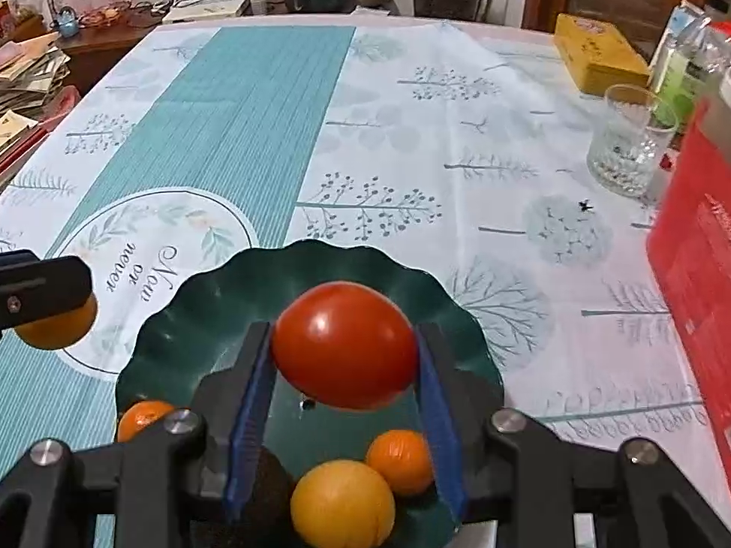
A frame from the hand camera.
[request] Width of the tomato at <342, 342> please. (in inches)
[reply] 1.3
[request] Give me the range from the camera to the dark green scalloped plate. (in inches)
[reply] 11.8
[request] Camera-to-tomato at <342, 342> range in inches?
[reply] 3.9
